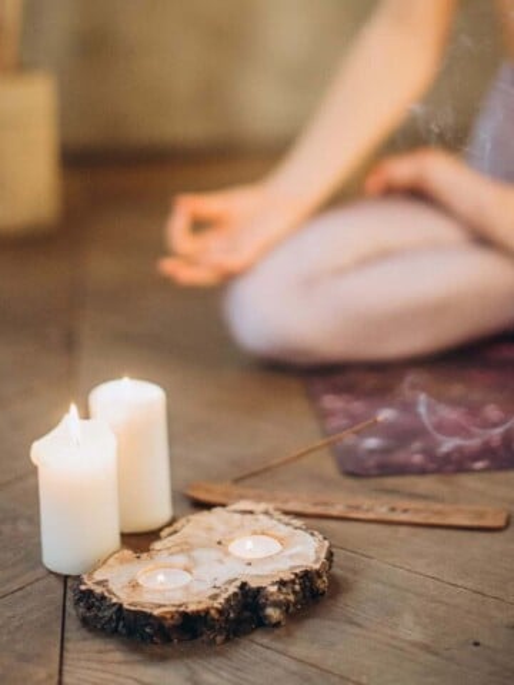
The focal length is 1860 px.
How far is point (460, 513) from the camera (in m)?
1.355
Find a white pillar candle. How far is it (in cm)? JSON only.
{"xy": [77, 494], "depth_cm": 124.8}
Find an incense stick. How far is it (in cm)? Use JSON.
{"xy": [307, 450], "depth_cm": 147.8}
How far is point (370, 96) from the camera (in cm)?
167.7
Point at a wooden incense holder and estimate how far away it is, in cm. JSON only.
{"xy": [349, 505], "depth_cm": 137.2}
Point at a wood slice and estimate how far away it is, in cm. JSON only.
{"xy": [212, 580], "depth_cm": 120.4}
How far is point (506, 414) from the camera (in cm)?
154.4
